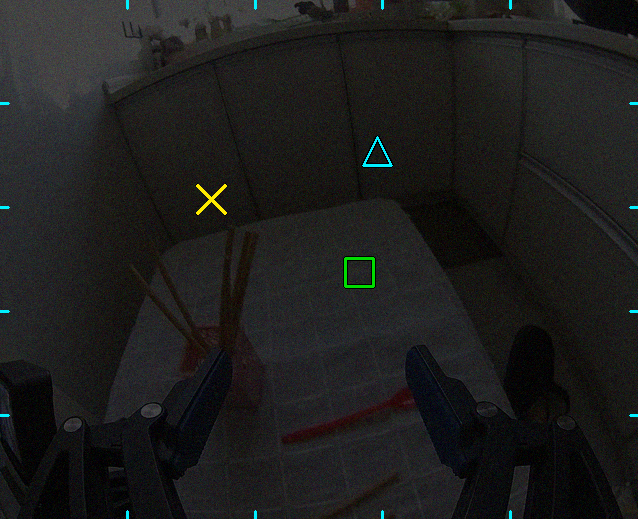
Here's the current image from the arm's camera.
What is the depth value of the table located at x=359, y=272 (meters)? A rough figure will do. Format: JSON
{"value_m": 0.52}
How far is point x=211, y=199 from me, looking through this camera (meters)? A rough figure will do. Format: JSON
{"value_m": 1.03}
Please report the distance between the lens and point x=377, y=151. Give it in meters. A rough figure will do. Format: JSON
{"value_m": 0.99}
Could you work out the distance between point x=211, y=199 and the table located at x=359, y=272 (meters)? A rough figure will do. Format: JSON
{"value_m": 0.75}
